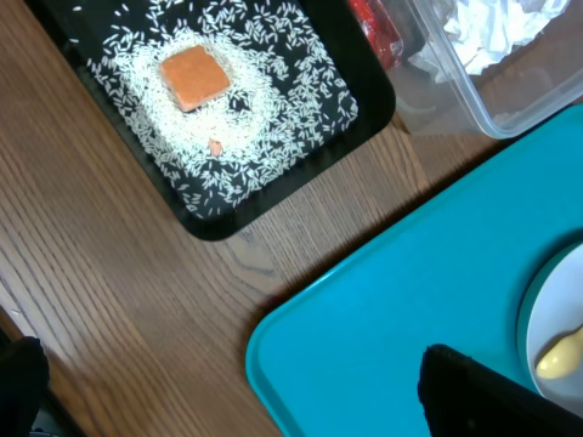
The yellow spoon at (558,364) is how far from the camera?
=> 15.1 in
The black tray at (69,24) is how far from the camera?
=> 11.2 in
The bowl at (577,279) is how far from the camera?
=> 15.1 in
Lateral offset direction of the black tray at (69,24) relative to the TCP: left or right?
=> left
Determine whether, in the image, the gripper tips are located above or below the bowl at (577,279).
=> below
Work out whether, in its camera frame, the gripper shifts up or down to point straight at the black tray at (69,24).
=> up
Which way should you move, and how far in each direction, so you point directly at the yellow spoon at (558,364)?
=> right 12.5 in; down 8.8 in
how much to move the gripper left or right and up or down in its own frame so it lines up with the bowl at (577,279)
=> right 13.2 in; down 5.9 in
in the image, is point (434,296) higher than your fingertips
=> yes
